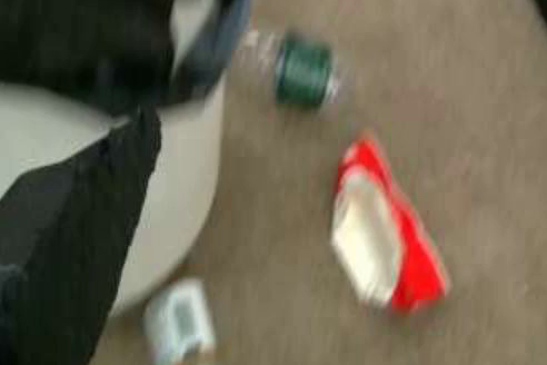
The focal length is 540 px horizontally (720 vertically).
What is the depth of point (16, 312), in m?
0.070
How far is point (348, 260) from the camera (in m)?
0.575
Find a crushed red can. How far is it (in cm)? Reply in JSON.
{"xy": [391, 262], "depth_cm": 55.6}
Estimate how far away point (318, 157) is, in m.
0.626
